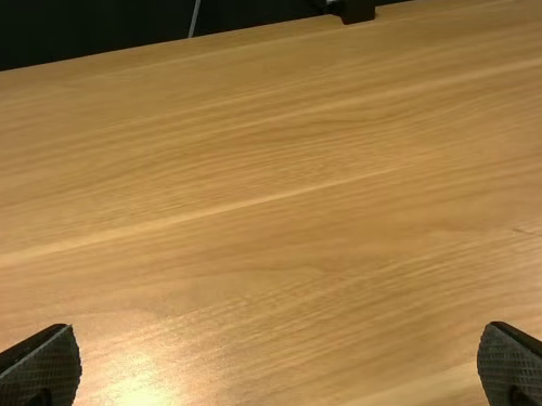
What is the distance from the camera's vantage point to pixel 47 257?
0.294 m

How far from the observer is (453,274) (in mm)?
256

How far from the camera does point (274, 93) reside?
1.440 ft

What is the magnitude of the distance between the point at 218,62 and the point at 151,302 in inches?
13.30

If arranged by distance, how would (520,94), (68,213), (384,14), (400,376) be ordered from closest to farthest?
(400,376), (68,213), (520,94), (384,14)

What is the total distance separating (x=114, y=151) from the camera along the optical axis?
1.263 feet

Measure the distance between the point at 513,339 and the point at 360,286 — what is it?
18.4 cm

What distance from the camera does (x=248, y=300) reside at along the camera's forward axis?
0.254 meters

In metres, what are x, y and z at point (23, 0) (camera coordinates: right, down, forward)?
(-0.340, -0.279, 0.576)

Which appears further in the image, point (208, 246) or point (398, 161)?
point (398, 161)

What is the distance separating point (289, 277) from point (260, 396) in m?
0.075

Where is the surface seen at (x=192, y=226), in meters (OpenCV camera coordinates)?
(-0.056, 0.017, 0.305)

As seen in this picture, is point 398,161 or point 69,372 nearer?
point 69,372

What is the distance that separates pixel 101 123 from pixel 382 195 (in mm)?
283

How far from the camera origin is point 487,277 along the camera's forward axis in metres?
0.252

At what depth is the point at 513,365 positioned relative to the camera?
0.231ft

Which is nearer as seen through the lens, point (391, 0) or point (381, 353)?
point (381, 353)

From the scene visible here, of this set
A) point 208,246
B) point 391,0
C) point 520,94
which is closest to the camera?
point 208,246

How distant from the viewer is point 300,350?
0.749 feet

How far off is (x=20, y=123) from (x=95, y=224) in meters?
0.203

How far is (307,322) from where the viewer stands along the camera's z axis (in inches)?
9.47

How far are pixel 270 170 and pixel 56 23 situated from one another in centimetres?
46.2

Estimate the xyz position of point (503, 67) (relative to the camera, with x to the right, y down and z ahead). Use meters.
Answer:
(0.246, -0.144, 0.443)
